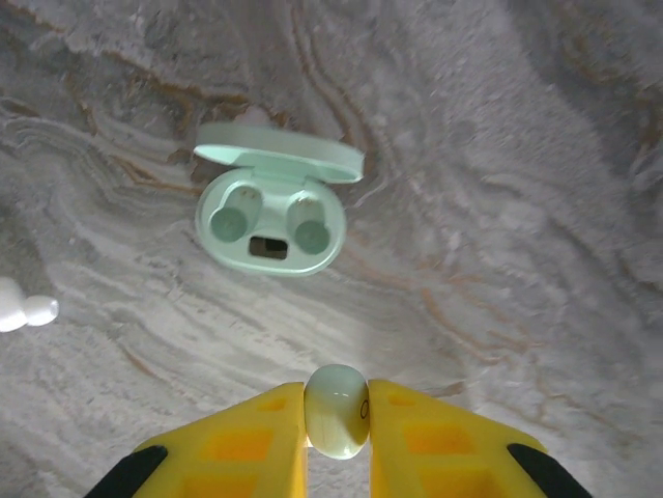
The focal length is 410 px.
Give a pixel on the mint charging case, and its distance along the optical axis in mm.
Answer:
(271, 221), 162 mm

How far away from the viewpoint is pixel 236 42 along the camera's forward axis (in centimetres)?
17.6

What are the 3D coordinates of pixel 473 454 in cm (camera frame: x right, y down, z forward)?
(2.2, 3.2, 6.2)

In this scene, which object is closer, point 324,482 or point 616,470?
point 324,482

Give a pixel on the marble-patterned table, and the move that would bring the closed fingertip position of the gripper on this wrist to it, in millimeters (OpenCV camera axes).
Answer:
(497,187), offset (78, -65, 100)

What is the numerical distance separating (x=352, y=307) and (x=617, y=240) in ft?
0.460

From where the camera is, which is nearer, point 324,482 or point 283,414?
point 283,414

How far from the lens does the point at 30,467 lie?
16.8 cm

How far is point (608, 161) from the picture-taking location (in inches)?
7.93

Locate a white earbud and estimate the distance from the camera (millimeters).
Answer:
(23, 309), 155 millimeters

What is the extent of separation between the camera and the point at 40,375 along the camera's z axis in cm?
16.7

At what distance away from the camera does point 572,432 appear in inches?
7.94

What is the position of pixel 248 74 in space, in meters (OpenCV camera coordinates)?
(-0.037, -0.077, 0.177)

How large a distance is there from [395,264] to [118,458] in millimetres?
147

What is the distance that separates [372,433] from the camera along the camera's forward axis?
73 mm

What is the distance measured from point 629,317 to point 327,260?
16.2 cm

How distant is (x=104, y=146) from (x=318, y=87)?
0.313ft

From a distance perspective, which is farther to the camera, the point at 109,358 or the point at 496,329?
the point at 496,329

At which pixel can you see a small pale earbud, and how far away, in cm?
[337, 416], 8.3 cm

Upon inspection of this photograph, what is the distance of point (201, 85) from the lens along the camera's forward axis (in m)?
0.174

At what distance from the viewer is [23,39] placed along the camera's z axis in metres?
0.164
